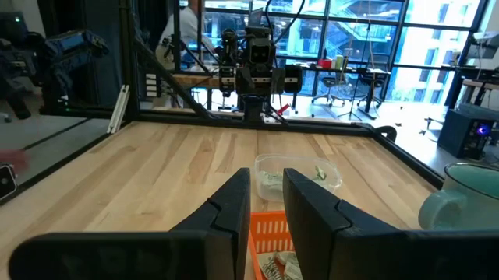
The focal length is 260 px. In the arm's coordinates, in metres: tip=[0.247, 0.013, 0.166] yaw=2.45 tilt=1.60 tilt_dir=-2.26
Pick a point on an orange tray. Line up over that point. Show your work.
Orange tray: at (269, 238)
Going straight down, the gripper lands: below the picture
Error right in the picture ≈ 0.018 m
Error up in the picture ≈ 0.149 m
Picture right, in the arm's axes = (cos(yaw), sin(yaw)) = (cos(2.45), sin(2.45)) = (-0.770, 0.638)
Picture up, in the arm's axes = (-sin(yaw), cos(yaw)) = (-0.638, -0.770)
Move = error right × picture right + error up × picture up = 0.018 × (-0.770, 0.638) + 0.149 × (-0.638, -0.770) = (-0.109, -0.103) m
Goal = tip + move = (0.247, 0.013) + (-0.109, -0.103) = (0.138, -0.090) m
Length of the move = √((-0.109)² + (-0.103)²) = 0.150 m
Lined up to begin with (within 0.02 m)? 0.150 ≥ 0.02, so no
